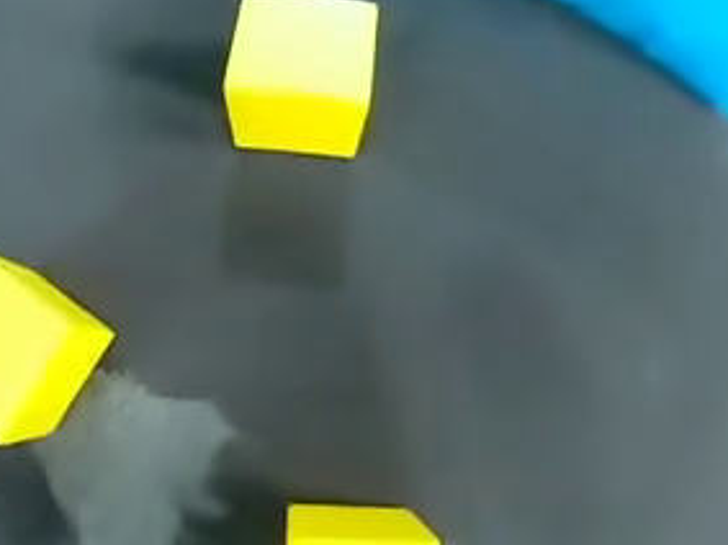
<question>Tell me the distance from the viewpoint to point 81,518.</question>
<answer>11.0 centimetres.</answer>
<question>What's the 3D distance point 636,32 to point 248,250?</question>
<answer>14.7 centimetres.</answer>
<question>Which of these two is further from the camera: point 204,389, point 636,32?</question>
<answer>Point 636,32.</answer>
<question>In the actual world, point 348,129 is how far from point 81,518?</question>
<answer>11.4 centimetres.</answer>
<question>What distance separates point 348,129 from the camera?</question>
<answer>12.4 centimetres.</answer>
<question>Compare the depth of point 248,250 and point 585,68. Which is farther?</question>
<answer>Point 585,68.</answer>
